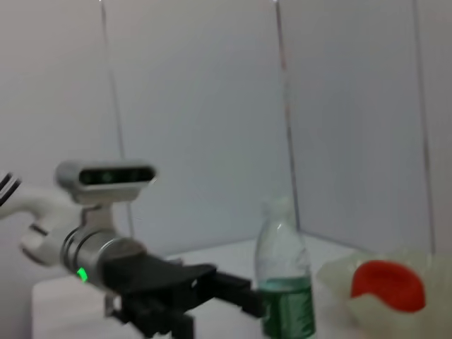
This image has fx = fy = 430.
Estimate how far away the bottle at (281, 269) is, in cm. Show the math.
Actual size ≈ 5.6 cm
Edges: (255, 272), (309, 267)
Apparent size = √((309 - 255)² + (272 - 267)²) = 54 px
Depth = focal length × actual size / apparent size = 430 × 5.6 / 54 = 44.6 cm
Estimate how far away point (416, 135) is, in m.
0.694
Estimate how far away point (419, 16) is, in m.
0.657
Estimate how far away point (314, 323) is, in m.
0.456
